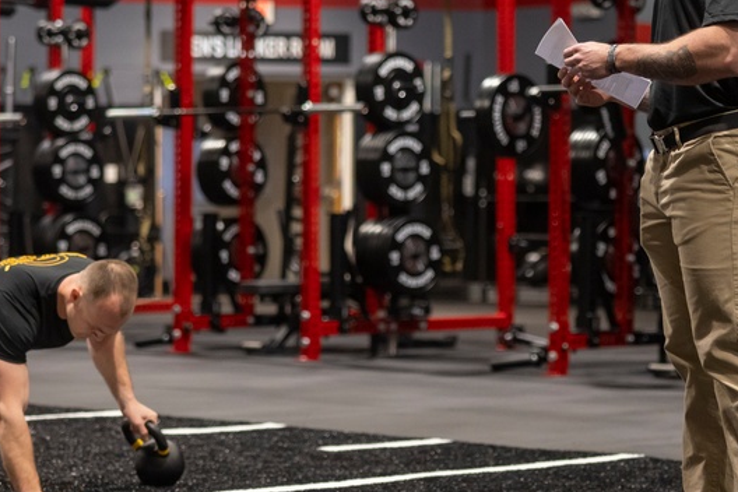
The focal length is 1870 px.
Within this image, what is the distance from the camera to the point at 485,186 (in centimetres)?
1604

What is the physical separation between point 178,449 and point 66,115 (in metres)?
6.87

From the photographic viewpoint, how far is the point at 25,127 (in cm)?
1582

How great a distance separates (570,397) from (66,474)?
131 inches

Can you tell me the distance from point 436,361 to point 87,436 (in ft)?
13.3

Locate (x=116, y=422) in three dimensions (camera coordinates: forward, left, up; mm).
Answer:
(7422, 995, -697)

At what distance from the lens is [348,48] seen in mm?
17346

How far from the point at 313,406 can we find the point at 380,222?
2.56 meters

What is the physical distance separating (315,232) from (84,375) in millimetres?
1682

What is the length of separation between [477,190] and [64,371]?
6925 mm

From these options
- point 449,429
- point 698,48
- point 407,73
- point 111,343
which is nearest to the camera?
point 698,48

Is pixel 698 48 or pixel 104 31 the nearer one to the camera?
pixel 698 48

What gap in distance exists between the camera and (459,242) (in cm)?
1470

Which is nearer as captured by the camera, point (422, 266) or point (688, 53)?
point (688, 53)

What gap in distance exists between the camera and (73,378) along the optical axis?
374 inches

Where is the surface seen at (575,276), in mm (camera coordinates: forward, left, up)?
(10444, -1150, -167)

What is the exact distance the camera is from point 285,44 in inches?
673

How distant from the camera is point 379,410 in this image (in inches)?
320

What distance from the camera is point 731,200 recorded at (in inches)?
160

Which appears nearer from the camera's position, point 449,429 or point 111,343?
point 111,343

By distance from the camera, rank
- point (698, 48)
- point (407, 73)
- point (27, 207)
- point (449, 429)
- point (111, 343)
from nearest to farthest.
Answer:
1. point (698, 48)
2. point (111, 343)
3. point (449, 429)
4. point (407, 73)
5. point (27, 207)

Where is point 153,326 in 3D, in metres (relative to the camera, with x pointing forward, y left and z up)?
(13.46, 1.55, -0.57)

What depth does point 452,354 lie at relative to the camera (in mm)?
11153
